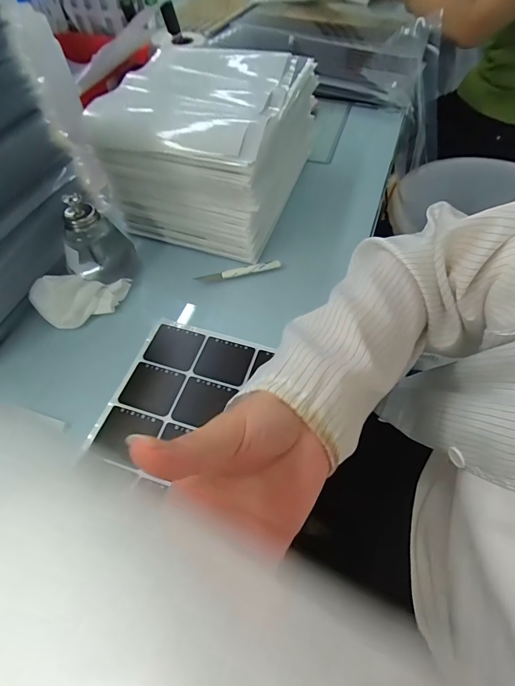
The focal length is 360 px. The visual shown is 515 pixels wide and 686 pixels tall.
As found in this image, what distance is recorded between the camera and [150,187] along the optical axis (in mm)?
429

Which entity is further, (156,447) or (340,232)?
(340,232)

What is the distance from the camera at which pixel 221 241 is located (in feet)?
1.491

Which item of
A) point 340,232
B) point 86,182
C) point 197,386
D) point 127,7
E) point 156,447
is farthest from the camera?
point 340,232

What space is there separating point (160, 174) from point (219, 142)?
11.1 centimetres

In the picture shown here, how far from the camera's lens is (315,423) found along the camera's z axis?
0.206 meters

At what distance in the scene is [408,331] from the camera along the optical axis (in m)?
0.275

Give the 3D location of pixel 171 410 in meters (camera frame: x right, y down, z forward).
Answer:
(-0.085, 0.066, 0.352)

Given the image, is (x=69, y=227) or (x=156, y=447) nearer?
(x=156, y=447)

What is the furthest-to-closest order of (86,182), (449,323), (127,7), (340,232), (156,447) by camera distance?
(340,232) → (127,7) → (86,182) → (449,323) → (156,447)

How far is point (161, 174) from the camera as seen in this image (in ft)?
1.334

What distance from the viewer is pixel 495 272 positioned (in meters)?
0.256

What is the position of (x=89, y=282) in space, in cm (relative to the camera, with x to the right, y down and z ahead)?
(-19.8, -7.1, 42.0)

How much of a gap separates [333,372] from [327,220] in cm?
80.4

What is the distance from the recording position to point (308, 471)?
20.9 cm

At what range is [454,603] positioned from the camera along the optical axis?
0.897 feet

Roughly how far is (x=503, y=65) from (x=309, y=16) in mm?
584

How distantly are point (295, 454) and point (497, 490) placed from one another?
0.154 metres

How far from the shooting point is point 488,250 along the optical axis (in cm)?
25.7

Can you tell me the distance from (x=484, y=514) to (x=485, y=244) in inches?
7.56

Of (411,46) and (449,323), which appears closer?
(449,323)

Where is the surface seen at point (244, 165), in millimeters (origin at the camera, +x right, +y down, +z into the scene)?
(-13, -181, 362)

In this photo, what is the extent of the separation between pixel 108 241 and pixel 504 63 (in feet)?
3.430
